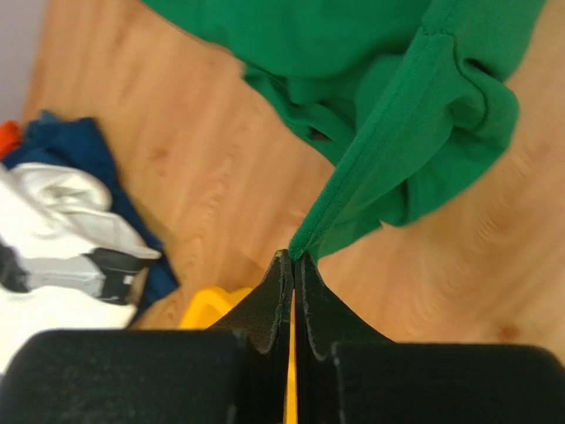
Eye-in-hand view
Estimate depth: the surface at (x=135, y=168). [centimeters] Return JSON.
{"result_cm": 42.3}
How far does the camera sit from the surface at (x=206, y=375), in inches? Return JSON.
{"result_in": 1.2}
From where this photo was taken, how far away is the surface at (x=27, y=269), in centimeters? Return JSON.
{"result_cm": 38.6}
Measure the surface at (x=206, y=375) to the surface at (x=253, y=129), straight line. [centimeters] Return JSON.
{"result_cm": 32.6}
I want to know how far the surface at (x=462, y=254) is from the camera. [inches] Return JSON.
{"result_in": 10.7}
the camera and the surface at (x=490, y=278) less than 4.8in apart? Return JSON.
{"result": false}
